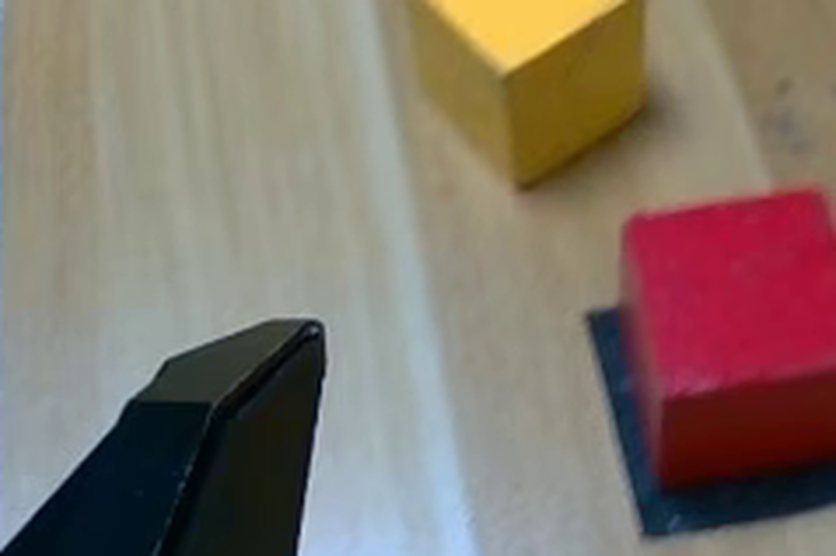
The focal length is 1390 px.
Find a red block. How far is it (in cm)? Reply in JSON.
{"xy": [739, 298], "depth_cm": 24.8}
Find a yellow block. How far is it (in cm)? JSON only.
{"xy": [522, 8], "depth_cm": 28.8}
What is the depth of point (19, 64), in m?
0.33
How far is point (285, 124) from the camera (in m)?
0.32
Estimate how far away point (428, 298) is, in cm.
29.3
